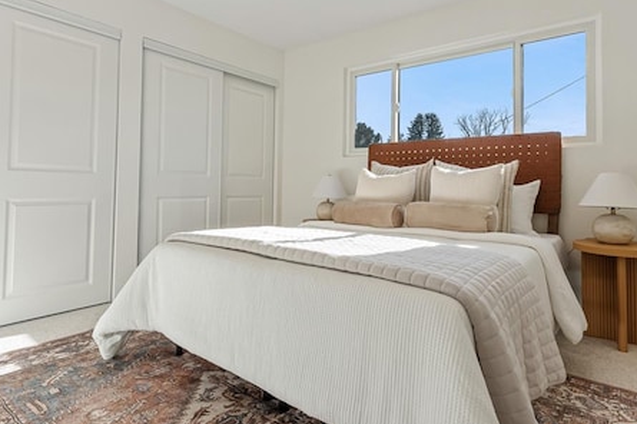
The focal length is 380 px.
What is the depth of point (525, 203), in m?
2.50
